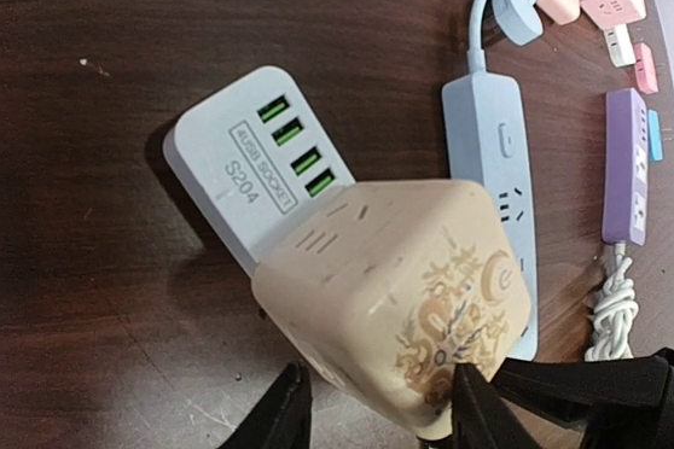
If the robot visits the white power strip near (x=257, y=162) first and then the adapter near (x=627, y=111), which way does it travel between them, left or right?

right

Which half of a non-mirrored copy of this photo contains the adapter, right or left?

right

Which direction, left or right from the camera's perspective, does the beige cube plug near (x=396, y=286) travel if someone pushes it directly away from the white power strip?

right

Were the photo printed and hung upside down on a wall, which of the adapter or the beige cube plug would be seen nearer the ceiling?

the beige cube plug

If the arm drove the camera straight at either of the adapter or the white power strip at the same speed, which would leave less time to stop before impact?

the white power strip

